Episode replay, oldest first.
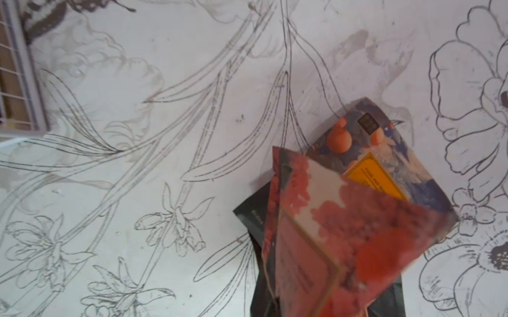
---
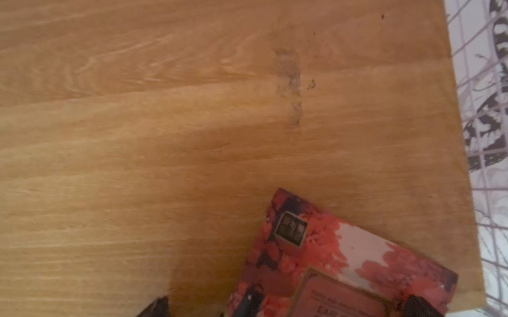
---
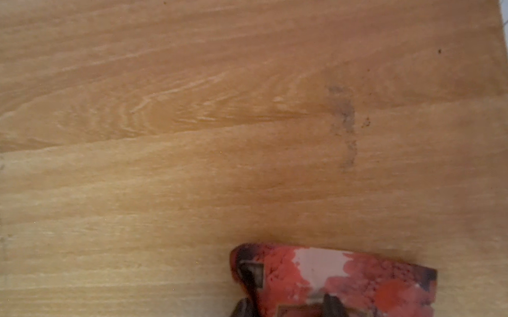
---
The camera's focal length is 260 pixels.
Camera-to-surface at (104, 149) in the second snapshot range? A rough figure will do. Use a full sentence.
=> The estimated depth of the surface at (104, 149) in the second snapshot from the camera is 11 cm.
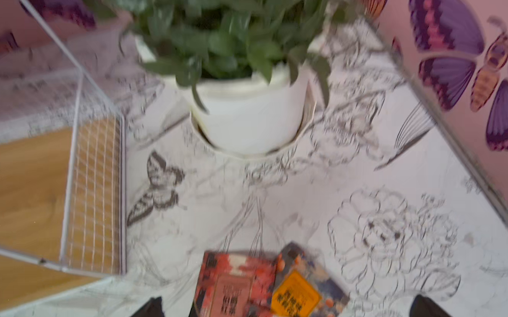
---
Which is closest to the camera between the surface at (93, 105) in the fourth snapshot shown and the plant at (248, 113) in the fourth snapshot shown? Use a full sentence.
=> When the surface at (93, 105) in the fourth snapshot shown and the plant at (248, 113) in the fourth snapshot shown are compared by distance to the camera, the closer is the plant at (248, 113) in the fourth snapshot shown.
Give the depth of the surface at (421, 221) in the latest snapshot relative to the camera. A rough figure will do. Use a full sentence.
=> The z-distance from the camera to the surface at (421, 221) in the latest snapshot is 26 cm.
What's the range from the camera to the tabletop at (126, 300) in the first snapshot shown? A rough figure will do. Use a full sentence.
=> The distance from the camera to the tabletop at (126, 300) in the first snapshot shown is 15 cm.
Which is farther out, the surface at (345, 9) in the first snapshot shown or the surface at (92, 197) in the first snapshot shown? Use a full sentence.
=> Comparing the surface at (92, 197) in the first snapshot shown and the surface at (345, 9) in the first snapshot shown, the more distant object is the surface at (92, 197) in the first snapshot shown.
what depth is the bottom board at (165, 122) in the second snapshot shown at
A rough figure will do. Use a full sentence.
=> From the lens, the bottom board at (165, 122) in the second snapshot shown is about 11 cm away.
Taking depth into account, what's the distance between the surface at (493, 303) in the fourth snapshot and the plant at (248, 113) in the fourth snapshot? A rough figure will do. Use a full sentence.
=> The 3D distance between the surface at (493, 303) in the fourth snapshot and the plant at (248, 113) in the fourth snapshot comes to 29 cm.
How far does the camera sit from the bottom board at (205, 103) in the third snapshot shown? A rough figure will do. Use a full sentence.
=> Relative to the camera, the bottom board at (205, 103) in the third snapshot shown sits at a depth of 11 cm.
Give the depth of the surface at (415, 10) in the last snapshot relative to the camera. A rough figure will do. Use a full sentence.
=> In camera coordinates, the surface at (415, 10) in the last snapshot has a depth of 36 cm.
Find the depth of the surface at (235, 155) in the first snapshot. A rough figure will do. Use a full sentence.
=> The distance from the camera to the surface at (235, 155) in the first snapshot is 14 cm.
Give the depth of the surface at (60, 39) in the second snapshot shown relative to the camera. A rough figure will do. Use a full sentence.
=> Relative to the camera, the surface at (60, 39) in the second snapshot shown sits at a depth of 12 cm.
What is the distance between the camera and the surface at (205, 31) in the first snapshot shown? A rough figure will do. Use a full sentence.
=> Measured from the camera, the surface at (205, 31) in the first snapshot shown is 15 cm away.
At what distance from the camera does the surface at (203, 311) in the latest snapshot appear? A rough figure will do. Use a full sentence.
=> The distance between the camera and the surface at (203, 311) in the latest snapshot comes out to 25 cm.
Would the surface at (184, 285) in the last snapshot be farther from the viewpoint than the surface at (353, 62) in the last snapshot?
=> Nope.
